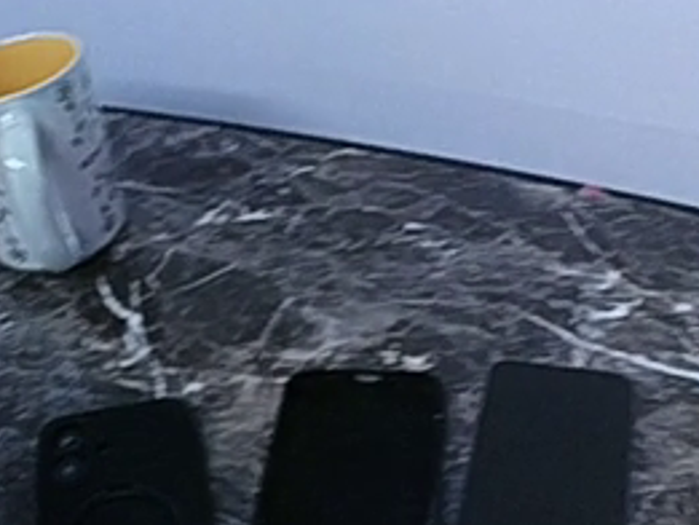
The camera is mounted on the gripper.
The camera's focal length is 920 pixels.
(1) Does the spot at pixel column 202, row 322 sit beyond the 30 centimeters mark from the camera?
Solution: Yes.
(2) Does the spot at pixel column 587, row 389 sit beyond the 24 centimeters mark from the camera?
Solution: Yes.
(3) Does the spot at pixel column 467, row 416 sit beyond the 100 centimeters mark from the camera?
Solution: No.
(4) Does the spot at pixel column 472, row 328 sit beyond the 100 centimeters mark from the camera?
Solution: No.
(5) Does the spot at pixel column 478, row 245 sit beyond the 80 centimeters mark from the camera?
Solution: No.
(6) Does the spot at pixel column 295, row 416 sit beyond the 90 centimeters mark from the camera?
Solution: No.
